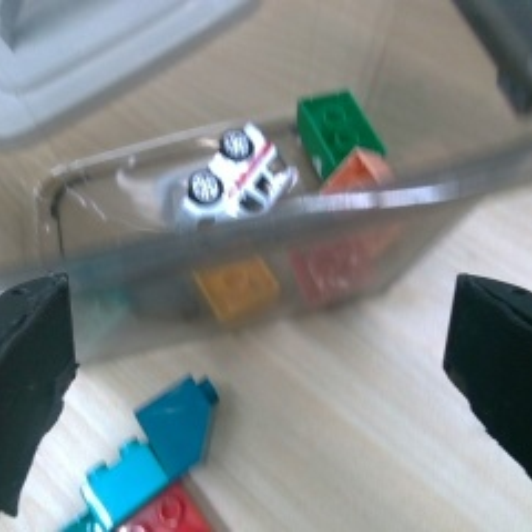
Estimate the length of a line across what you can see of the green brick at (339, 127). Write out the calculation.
Real size ≈ 3.5 cm
Edges: (305, 143), (364, 117)
Size in the image = √((364 − 305)² + (143 − 117)²) = 64 px
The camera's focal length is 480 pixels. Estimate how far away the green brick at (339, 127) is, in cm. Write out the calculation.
Depth = focal length × real size / size in the image = 480 × 3.5 / 64 = 26.2 cm
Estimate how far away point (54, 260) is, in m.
0.12
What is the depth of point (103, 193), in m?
0.29
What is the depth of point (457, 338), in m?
0.09
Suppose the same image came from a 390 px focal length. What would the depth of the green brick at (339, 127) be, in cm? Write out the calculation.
Depth = focal length × real size / size in the image = 390 × 3.5 / 64 = 21.3 cm
